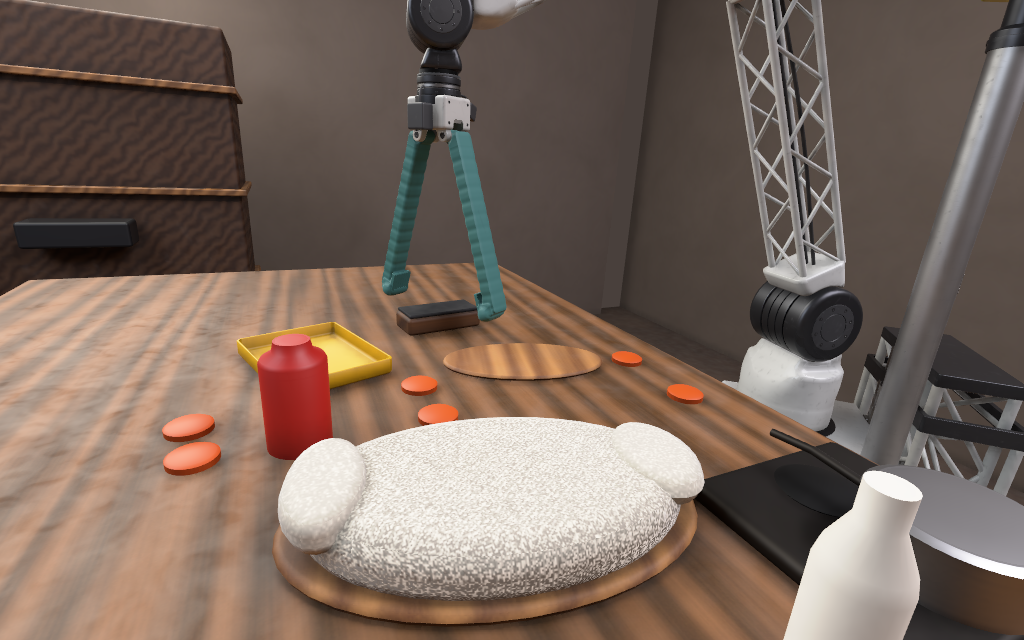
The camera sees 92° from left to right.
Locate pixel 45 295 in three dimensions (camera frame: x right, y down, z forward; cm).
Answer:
(-83.3, -4.4, 88.0)

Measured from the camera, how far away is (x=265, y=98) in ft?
7.36

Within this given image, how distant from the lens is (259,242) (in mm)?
2411

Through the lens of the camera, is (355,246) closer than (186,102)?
No

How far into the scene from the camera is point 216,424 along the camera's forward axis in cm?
50.8

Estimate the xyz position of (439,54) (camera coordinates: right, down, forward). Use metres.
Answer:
(-0.100, -0.365, 0.678)

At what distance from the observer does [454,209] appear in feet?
9.10

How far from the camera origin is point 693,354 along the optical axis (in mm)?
2784

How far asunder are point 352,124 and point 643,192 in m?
1.89

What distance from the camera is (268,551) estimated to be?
35.3cm

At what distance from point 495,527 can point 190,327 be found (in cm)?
67.6

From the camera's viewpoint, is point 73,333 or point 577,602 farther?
point 73,333

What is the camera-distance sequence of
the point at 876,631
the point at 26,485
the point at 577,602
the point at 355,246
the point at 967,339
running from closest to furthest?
the point at 876,631, the point at 577,602, the point at 26,485, the point at 967,339, the point at 355,246

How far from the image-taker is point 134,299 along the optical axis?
2.903 feet

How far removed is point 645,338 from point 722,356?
44.5 centimetres

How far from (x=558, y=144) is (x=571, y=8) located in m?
0.71

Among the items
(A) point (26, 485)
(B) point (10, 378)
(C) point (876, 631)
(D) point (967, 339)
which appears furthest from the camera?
(D) point (967, 339)

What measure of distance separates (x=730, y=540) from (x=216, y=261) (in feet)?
6.25

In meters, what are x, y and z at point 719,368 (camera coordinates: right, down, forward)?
(1.099, 0.257, 2.608)

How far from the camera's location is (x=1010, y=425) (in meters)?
0.81

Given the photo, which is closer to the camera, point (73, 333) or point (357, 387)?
point (357, 387)

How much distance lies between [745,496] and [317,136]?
2490 mm

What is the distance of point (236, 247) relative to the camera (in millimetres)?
1794
